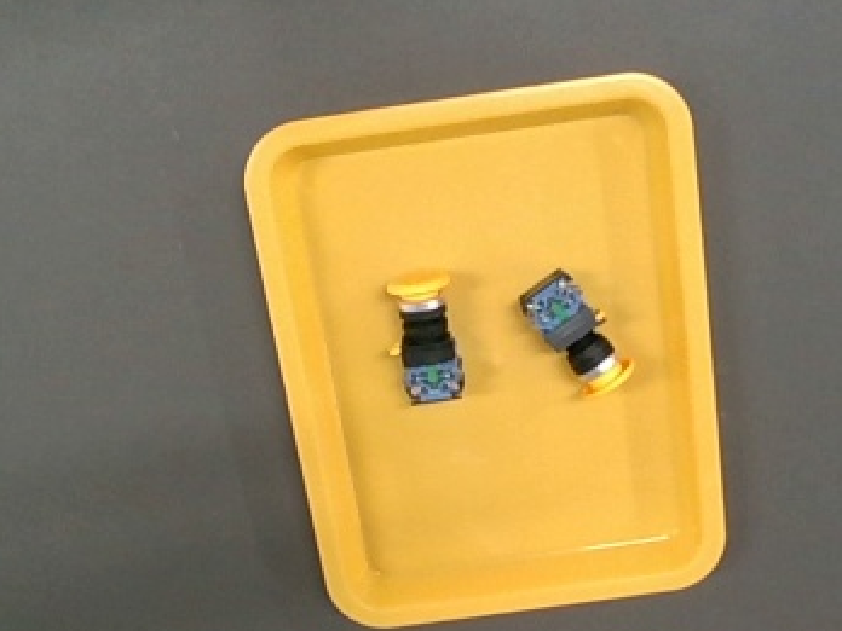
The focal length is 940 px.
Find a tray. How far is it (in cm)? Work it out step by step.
Pixel: (506, 489)
Edge pixels: (460, 96), (533, 609)
Size in the image = sqrt((533 - 460)^2 + (609 - 96)^2) = 518 px
True size ≈ 33.6 cm
Depth = focal length * true size / size in the image = 940 * 33.6 / 518 = 61.0 cm
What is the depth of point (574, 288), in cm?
57.2
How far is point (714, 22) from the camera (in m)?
0.56
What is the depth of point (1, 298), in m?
0.60
